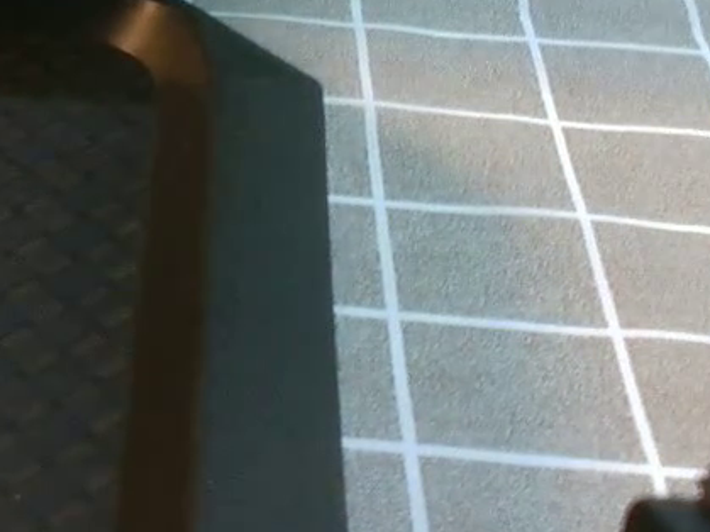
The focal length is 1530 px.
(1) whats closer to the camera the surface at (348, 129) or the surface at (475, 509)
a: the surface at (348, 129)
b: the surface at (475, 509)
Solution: b: the surface at (475, 509)
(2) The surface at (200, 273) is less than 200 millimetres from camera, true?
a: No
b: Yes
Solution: a: No
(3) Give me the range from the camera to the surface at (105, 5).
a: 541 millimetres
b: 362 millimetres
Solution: b: 362 millimetres
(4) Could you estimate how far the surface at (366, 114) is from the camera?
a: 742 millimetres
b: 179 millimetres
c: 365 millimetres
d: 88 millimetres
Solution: c: 365 millimetres
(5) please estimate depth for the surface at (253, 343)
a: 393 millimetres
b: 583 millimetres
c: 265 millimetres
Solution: c: 265 millimetres
